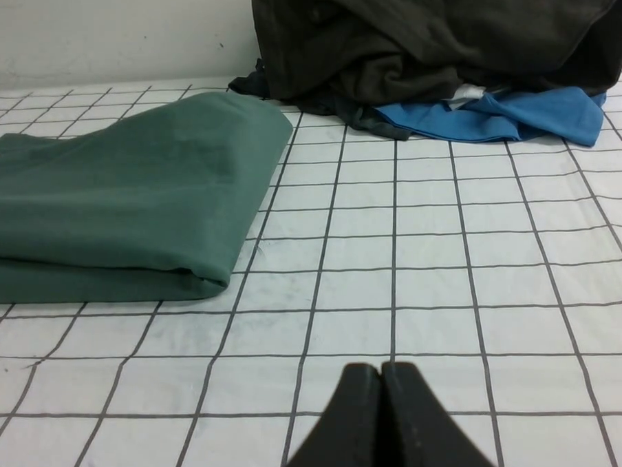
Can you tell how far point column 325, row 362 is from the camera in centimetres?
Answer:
33.5
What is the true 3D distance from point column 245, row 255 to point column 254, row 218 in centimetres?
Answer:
4.0
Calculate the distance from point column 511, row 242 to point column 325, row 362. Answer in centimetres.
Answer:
16.1
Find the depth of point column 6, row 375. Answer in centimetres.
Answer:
35.7
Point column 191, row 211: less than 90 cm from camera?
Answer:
Yes.
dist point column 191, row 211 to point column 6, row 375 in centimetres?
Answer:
14.1
